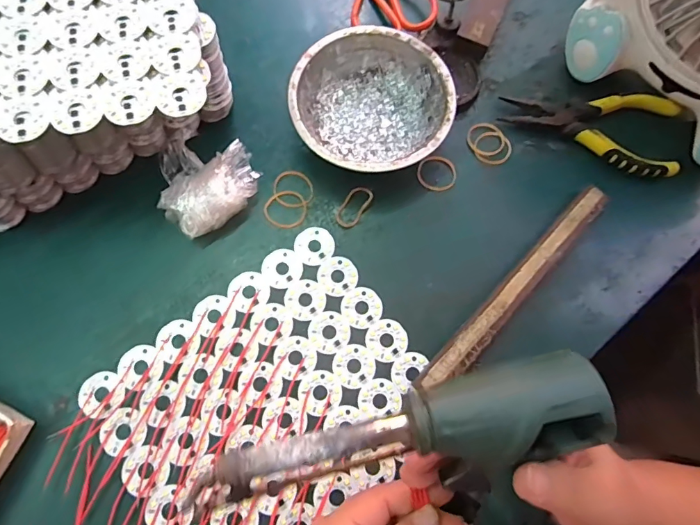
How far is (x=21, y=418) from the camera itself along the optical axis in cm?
29.2

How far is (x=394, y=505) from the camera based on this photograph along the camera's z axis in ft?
0.791

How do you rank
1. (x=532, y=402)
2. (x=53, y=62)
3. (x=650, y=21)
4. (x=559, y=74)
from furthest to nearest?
(x=559, y=74)
(x=650, y=21)
(x=53, y=62)
(x=532, y=402)

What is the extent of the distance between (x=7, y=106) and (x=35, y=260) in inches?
5.05

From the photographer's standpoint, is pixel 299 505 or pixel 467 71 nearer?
pixel 299 505

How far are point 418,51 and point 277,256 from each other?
0.202 metres

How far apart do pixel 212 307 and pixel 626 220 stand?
0.339m

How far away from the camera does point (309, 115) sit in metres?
0.348

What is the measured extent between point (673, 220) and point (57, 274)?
1.637 feet

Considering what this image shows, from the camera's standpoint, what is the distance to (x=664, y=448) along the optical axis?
84.3 centimetres

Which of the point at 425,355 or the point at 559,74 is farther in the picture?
the point at 559,74

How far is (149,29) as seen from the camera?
0.902 ft

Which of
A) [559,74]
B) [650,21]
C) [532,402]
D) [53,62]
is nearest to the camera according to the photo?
[532,402]

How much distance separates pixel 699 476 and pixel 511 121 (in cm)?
28.4

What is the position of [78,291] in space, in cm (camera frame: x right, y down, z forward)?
(-20.7, 2.2, 32.9)

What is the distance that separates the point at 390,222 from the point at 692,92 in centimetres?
26.4

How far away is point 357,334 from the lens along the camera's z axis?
322 mm

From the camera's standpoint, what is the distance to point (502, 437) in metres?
0.178

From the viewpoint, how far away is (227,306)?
325 mm

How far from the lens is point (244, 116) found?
0.366 meters

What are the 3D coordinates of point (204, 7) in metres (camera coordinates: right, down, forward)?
(-0.132, -0.232, 0.386)

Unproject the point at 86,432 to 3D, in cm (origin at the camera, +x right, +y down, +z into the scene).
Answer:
(-18.1, 11.7, 29.7)
